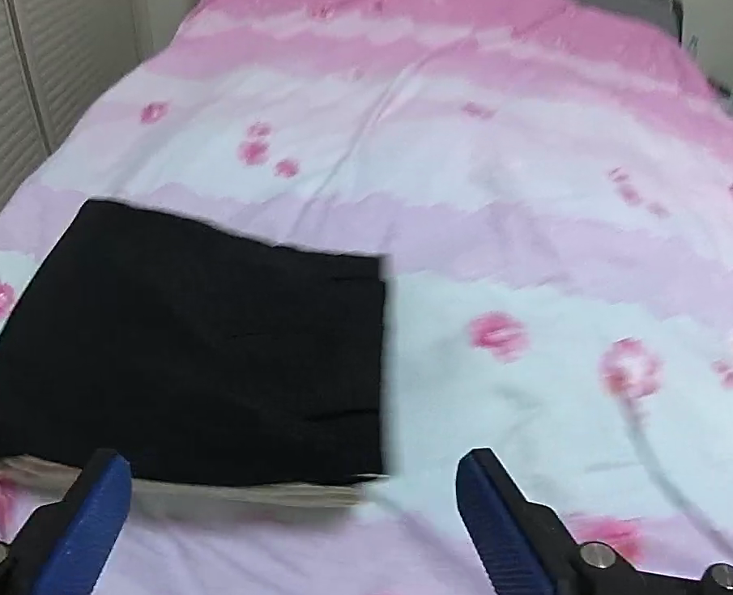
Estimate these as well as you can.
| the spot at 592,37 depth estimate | 119.5cm |
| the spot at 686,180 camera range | 74.2cm |
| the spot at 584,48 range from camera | 115.6cm |
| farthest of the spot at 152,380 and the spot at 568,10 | the spot at 568,10 |
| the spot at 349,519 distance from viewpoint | 36.0cm |
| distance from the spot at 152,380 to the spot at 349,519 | 18.4cm |
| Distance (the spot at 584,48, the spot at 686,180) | 62.4cm |
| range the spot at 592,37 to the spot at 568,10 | 13.9cm |
